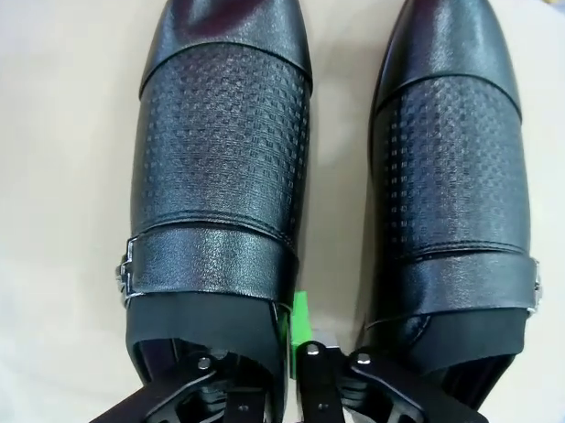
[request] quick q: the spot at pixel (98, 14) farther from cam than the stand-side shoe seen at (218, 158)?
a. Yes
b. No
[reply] a
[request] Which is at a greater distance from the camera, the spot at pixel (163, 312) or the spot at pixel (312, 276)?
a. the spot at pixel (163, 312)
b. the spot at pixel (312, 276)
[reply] b
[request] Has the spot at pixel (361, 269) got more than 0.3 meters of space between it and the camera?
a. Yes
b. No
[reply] b
